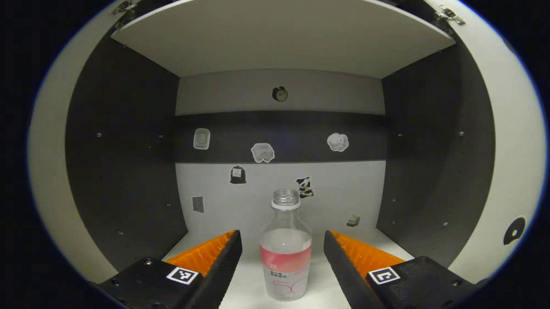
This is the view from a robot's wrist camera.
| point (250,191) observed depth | 34.1 cm |
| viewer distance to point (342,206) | 33.9 cm |
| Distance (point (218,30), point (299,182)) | 33.3 cm |
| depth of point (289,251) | 14.8 cm |
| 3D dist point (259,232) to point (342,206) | 19.0 cm |
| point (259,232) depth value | 34.3 cm |
